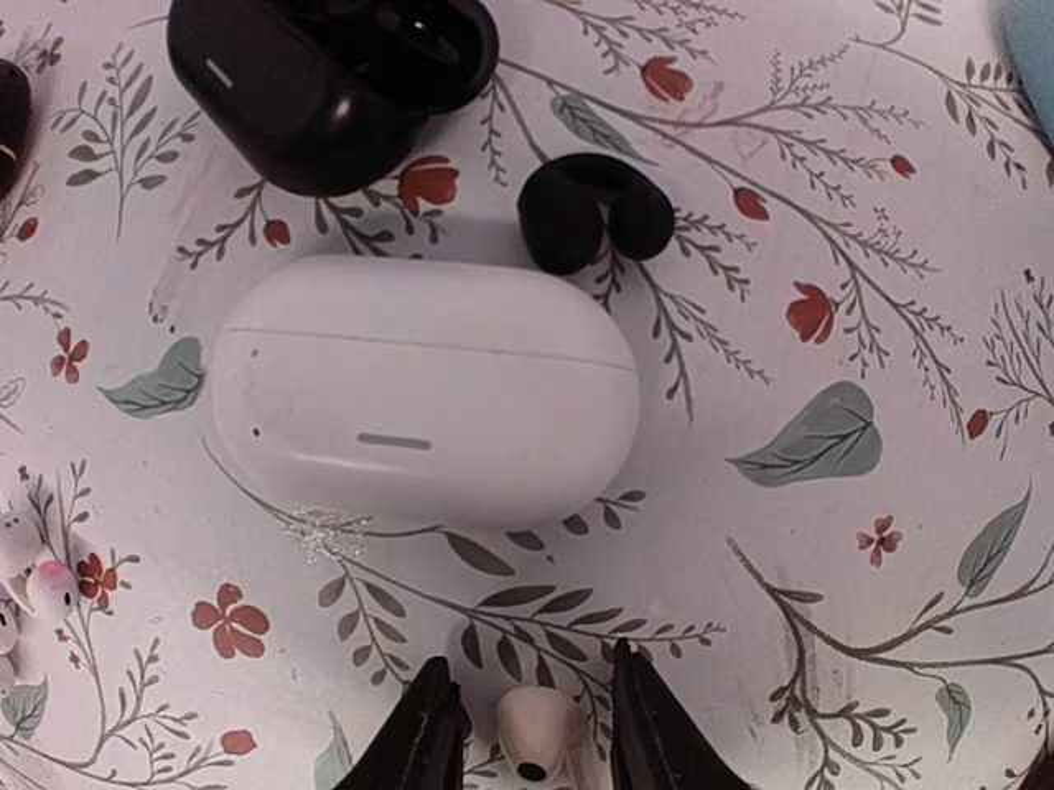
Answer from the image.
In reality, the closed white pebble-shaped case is four centimetres wide.
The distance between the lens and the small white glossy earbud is eight centimetres.
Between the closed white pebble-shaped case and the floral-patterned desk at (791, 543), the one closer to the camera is the closed white pebble-shaped case.
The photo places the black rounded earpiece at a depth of nine centimetres.
